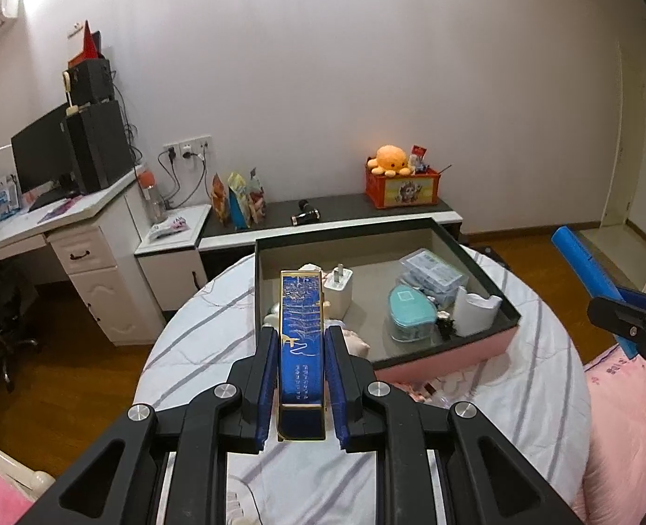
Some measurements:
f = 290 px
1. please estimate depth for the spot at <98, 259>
About 86cm from the camera.
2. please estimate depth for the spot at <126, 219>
About 99cm from the camera.
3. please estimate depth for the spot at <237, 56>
About 99cm from the camera.
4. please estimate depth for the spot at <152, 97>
About 101cm from the camera.
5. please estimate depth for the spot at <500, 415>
About 22cm from the camera.
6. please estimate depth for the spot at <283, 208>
About 134cm from the camera.
